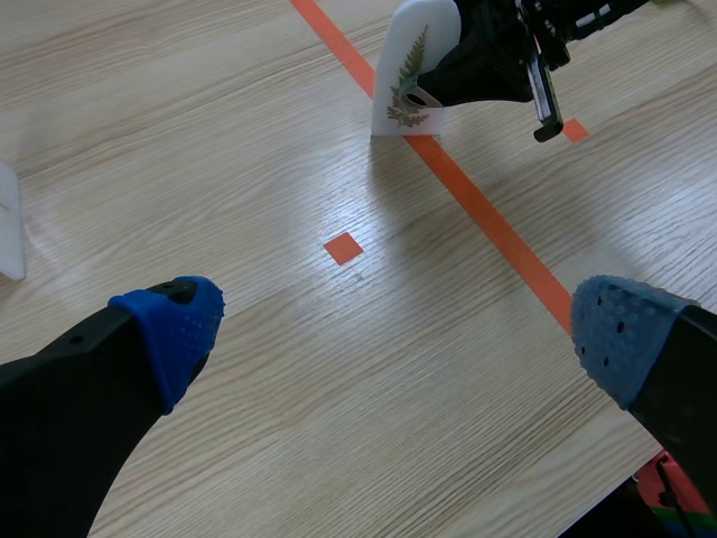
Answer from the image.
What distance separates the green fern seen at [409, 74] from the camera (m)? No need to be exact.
Approx. 0.27m
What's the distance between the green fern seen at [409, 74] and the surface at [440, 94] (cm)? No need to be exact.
Approx. 3cm
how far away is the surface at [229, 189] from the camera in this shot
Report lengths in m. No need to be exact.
Approx. 0.31m
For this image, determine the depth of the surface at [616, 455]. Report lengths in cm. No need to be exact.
Approx. 25cm
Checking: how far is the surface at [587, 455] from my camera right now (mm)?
Approx. 248mm
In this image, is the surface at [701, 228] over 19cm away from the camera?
Yes
